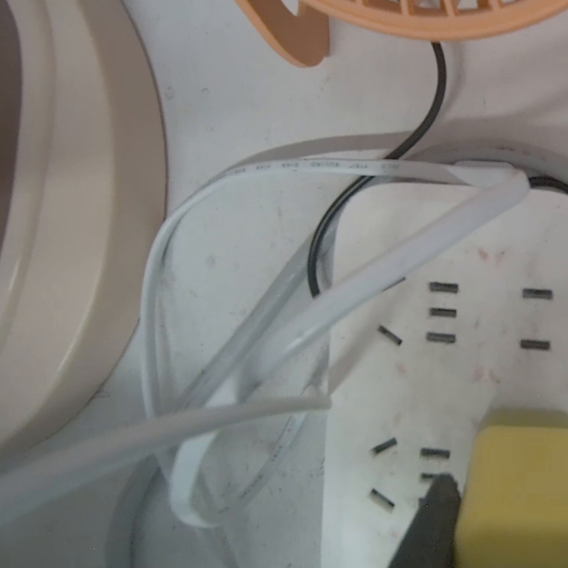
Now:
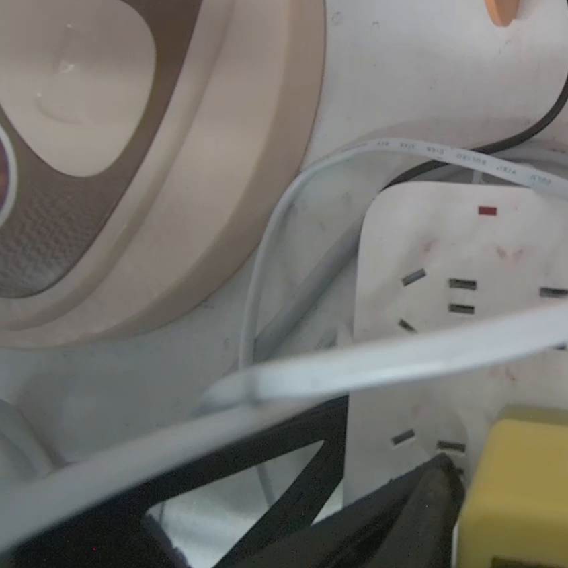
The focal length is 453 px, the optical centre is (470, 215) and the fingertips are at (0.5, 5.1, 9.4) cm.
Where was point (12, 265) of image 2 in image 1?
out of view
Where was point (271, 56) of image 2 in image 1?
[101, 146]
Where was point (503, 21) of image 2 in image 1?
[309, 63]
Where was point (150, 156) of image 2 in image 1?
[1, 268]
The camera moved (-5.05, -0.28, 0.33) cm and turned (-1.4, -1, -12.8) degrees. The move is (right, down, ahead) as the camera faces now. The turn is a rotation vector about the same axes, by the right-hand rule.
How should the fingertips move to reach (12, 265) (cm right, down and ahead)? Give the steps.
In image 1: out of view, so can't triangulate
Estimated depth ≈ 17.0 cm
Right of the camera ≈ -17.3 cm
Down from the camera ≈ 1.7 cm
From the fingertips = (right, down, depth) − fingertips = (-17.3, 1.7, 17.0) − (0.5, 5.1, 9.4) = (-17.8, -3.4, 7.6) cm
Between the fingers? no
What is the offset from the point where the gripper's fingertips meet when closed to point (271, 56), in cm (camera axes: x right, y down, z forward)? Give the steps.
In image 1: (101, 146)
Lens distortion: small
Without the rotation = (101, 146) rotated by (1.4, 1, 12.8) degrees = (137, 57)
Shift in x = 137 − 271 = -134 px
Pixels from centre = 137 − 470 = -333 px
Depth = (focal length × move right − pixels from centre × move ahead) ÷ shift = (453 × (-5.05) − (-333) × 0.33) ÷ (-134) = (-2287.65 − (-109.89)) ÷ (-134) = -2177.76 ÷ (-134) = 16.3 cm
Right of the camera ≈ -7.2 cm
Down from the camera ≈ -5.4 cm
From the fingertips = (right, down, depth) − fingertips = (-7.2, -5.4, 16.3) − (0.5, 5.1, 9.4) = (-7.7, -10.5, 6.9) cm
Between the fingers? no
